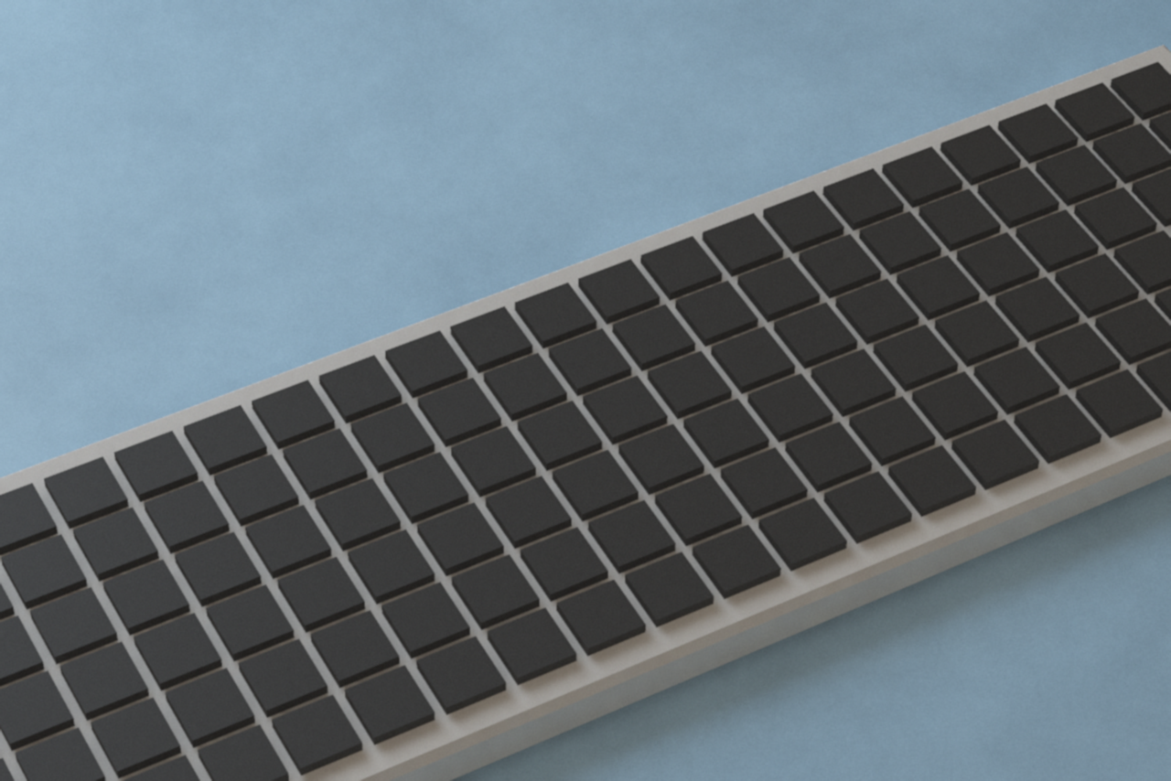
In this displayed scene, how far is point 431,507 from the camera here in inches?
32.78

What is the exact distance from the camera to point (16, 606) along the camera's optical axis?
0.81m

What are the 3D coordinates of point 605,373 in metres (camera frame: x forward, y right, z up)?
(0.864, 0.005, 0.004)

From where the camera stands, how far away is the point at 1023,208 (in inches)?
35.74

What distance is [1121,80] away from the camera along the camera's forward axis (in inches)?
37.15

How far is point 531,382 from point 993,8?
21.6 centimetres

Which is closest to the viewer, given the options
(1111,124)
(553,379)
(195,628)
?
(195,628)

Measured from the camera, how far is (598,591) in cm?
81.5

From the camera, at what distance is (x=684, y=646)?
2.652 feet

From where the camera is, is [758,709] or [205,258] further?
[205,258]

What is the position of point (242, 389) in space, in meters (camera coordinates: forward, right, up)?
(0.863, -0.088, 0.000)

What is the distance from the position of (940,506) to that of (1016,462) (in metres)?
0.02

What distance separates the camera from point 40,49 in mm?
971

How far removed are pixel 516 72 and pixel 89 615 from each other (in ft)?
0.78

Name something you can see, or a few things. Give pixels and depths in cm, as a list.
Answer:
- keyboard [608,466]: 84.2 cm

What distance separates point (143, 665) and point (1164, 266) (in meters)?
0.29

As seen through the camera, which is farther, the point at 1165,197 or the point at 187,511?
the point at 1165,197

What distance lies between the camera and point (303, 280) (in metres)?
0.91
